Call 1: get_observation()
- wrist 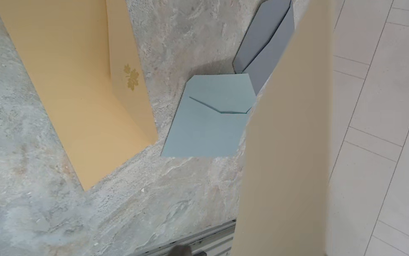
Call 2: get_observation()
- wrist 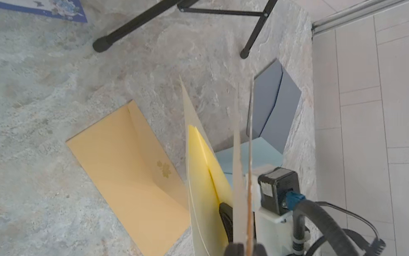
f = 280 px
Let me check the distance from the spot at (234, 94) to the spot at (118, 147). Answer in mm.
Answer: 255 millimeters
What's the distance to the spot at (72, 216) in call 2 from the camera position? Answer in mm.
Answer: 407 millimeters
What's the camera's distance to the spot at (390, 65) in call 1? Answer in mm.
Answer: 626 millimeters
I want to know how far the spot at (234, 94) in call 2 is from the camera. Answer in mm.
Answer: 592 millimeters
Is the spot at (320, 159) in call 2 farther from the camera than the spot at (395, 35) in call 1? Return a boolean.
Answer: true
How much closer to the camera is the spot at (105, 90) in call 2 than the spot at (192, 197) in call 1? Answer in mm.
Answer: 116 millimeters
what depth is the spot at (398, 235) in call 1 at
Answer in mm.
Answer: 614 millimeters
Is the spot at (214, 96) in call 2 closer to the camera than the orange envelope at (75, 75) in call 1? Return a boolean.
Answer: false
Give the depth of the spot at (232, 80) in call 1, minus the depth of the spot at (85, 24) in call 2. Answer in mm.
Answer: 65 millimeters
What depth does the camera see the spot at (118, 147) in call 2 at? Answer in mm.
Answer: 445 millimeters
